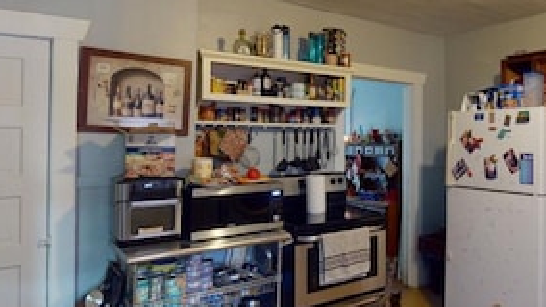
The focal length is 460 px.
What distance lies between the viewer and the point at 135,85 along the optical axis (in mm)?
2862

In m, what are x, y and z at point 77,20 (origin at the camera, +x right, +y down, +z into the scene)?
(-0.94, -0.70, 2.74)

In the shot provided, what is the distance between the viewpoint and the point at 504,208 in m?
2.72

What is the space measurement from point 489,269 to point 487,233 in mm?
245

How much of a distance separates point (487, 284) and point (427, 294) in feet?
4.08

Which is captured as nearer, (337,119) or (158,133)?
(158,133)

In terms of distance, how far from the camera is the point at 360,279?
10.3 ft

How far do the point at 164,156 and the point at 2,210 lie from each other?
2.43 feet

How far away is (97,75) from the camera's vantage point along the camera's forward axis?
2785 mm

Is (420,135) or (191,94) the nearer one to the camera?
(191,94)

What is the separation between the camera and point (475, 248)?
2955 millimetres

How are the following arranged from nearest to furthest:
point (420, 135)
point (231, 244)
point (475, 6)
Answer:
point (231, 244) → point (475, 6) → point (420, 135)

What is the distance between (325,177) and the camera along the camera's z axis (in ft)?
10.9

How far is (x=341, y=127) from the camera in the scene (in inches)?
145

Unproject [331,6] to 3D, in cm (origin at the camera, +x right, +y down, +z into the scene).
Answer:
(48, -115, 354)

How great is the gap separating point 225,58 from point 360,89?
2908 millimetres

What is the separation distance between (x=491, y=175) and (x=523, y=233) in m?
0.43

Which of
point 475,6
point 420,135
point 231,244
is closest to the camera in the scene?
point 231,244

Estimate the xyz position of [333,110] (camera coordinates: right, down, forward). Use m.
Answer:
(0.51, -0.35, 3.66)

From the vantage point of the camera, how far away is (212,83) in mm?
3212

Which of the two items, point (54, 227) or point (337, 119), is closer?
point (54, 227)

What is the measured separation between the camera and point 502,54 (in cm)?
359

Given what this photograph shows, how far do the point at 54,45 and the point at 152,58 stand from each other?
1.46 ft
